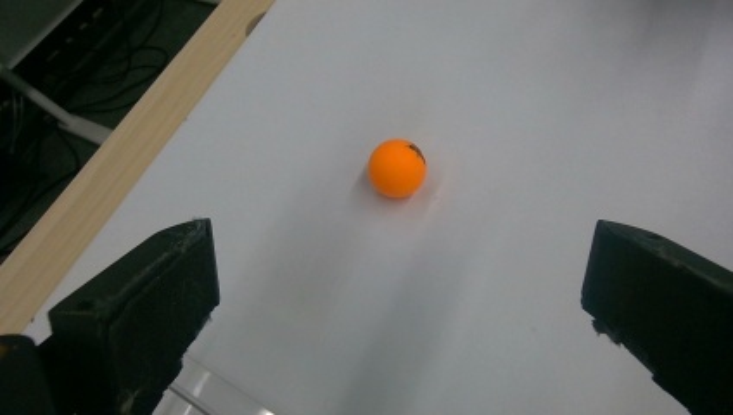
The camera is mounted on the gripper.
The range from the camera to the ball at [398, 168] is 25 cm.
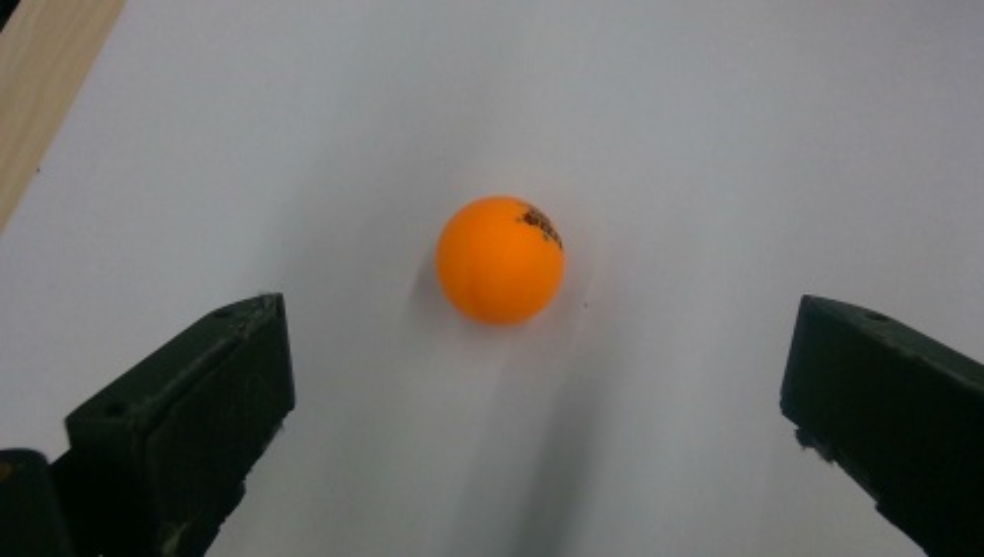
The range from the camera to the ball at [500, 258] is 15 cm.
